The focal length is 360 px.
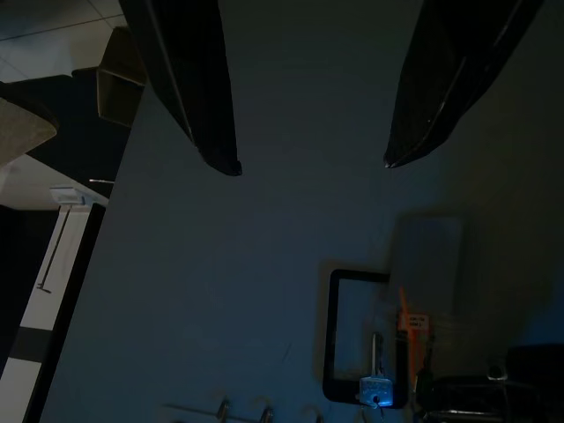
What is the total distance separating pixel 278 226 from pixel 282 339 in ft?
0.444

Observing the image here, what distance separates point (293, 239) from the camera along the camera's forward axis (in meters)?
0.450

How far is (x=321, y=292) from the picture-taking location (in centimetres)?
42.2

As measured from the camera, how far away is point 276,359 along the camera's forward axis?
1.360 feet

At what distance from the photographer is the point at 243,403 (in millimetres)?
409

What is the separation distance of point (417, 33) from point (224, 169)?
61mm

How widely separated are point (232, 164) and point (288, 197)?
364mm

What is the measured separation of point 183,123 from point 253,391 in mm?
402

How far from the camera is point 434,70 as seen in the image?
0.076m

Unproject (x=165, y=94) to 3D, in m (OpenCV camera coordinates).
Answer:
(-0.024, -0.023, 0.075)

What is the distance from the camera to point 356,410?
37.4cm

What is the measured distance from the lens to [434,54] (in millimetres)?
76

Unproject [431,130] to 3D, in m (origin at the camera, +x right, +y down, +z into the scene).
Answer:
(0.035, -0.018, 0.085)

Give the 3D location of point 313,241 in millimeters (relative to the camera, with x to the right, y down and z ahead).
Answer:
(39, 43, 442)

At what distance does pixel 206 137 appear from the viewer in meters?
0.086

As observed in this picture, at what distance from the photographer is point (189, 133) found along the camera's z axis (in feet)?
0.276
